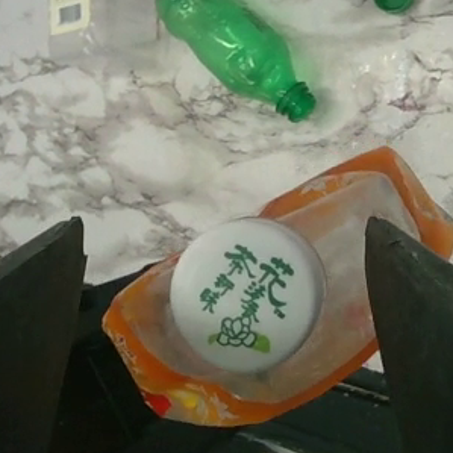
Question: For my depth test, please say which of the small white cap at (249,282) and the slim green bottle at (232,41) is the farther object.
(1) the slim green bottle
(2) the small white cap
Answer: 1

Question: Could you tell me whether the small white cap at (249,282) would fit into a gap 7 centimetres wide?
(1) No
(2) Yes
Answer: 2

